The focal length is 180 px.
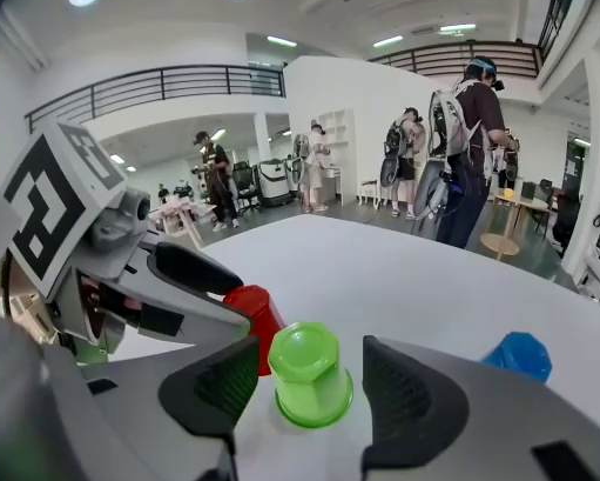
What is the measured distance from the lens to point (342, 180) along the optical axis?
4.268 m

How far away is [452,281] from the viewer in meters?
0.255

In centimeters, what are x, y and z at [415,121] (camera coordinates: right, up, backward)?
(199.1, 213.1, -249.4)

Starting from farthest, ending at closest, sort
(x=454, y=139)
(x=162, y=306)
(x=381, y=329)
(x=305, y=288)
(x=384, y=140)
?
(x=384, y=140) > (x=454, y=139) > (x=305, y=288) > (x=381, y=329) > (x=162, y=306)

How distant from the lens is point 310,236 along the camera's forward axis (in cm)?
51.4

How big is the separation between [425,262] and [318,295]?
235mm

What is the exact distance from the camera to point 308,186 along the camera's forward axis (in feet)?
13.390

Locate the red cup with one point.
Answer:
(255,308)

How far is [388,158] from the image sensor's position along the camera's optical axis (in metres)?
2.882

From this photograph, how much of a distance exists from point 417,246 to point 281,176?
5.052m

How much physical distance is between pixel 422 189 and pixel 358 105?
3588mm

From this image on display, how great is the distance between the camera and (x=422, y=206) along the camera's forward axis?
4.184 ft

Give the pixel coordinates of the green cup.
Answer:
[310, 375]

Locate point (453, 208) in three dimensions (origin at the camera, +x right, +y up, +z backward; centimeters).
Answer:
(113.6, 25.2, -106.2)

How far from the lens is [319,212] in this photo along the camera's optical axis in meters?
3.973

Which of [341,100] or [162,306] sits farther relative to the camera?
[341,100]

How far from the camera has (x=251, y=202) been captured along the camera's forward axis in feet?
17.521

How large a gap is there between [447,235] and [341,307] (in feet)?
4.845

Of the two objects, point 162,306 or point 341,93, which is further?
point 341,93
